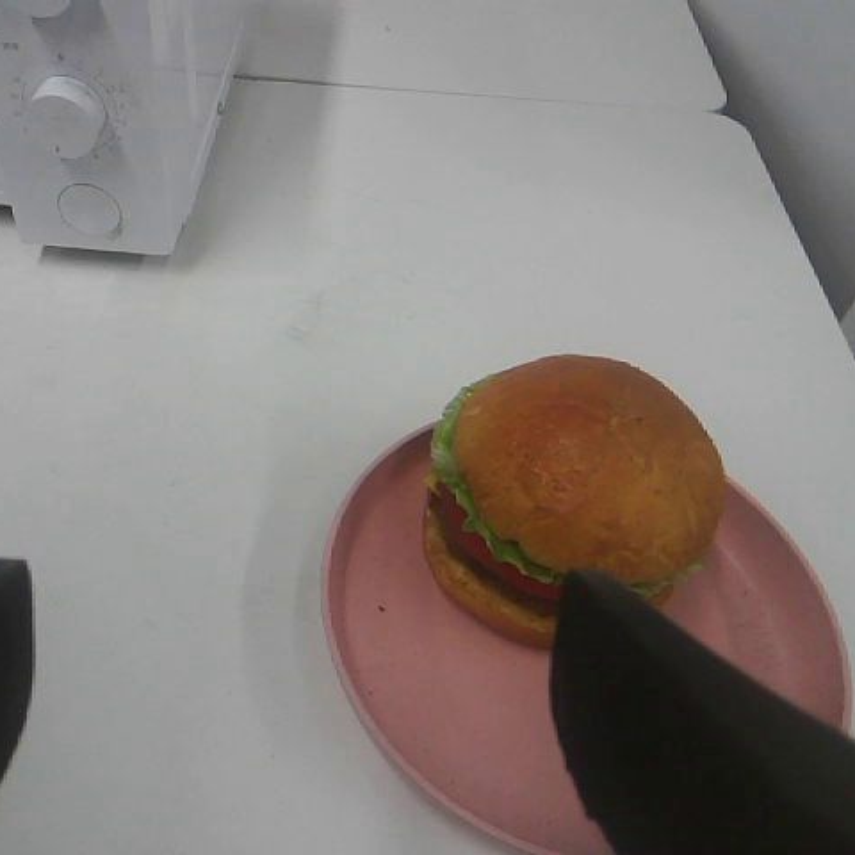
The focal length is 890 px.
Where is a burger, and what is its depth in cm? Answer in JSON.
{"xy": [574, 490], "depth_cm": 32.0}
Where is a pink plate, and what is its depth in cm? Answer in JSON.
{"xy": [446, 715], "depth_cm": 35.0}
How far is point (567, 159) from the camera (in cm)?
62.6
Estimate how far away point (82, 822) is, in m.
0.328
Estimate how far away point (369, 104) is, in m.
0.670
